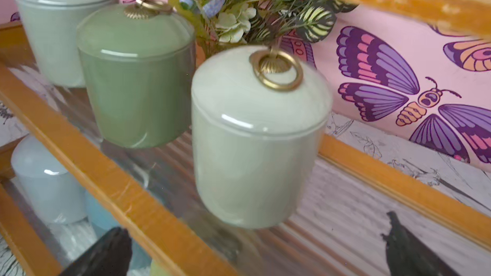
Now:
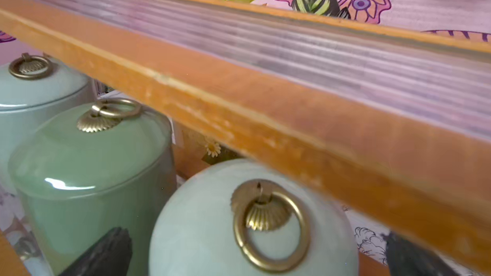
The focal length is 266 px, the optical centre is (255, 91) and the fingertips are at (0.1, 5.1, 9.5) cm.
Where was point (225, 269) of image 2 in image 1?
[248, 88]
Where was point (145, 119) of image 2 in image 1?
[172, 18]
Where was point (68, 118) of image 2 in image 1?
[112, 11]
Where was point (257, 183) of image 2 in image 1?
[269, 48]
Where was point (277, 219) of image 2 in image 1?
[281, 68]
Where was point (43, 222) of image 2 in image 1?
[99, 88]
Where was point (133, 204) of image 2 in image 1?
[166, 77]
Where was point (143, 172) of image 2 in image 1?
[176, 52]
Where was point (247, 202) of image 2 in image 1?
[261, 56]
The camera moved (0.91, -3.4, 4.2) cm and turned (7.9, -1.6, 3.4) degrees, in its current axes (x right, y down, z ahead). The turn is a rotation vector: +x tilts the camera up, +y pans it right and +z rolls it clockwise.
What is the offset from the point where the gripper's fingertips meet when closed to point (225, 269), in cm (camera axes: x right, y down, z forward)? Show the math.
Same point in image 1: (248, 88)
Lens distortion: small, but non-square pixels can throw off triangulation
Depth ≈ 8.3 cm
Right of the camera ≈ -1.0 cm
Down from the camera ≈ 5.2 cm
Offset = (right, down, depth) − fingertips = (-1.0, 5.2, 8.3) − (0.1, 5.1, 9.5) = (-1.1, 0.1, -1.2) cm
Between the fingers? yes
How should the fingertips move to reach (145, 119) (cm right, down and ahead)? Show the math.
Same point in image 1: (172, 18)
Lens distortion: small, but non-square pixels can throw off triangulation
Depth ≈ 14.8 cm
Right of the camera = (x − centre x) × depth / focal length = (145 − 255) × 14.8 / 266 = -6.1 cm
Down from the camera = (y − centre y) × depth / focal length = (119 − 91) × 14.8 / 266 = 1.6 cm
Offset = (right, down, depth) − fingertips = (-6.1, 1.6, 14.8) − (0.1, 5.1, 9.5) = (-6.2, -3.5, 5.3) cm
Between the fingers? no
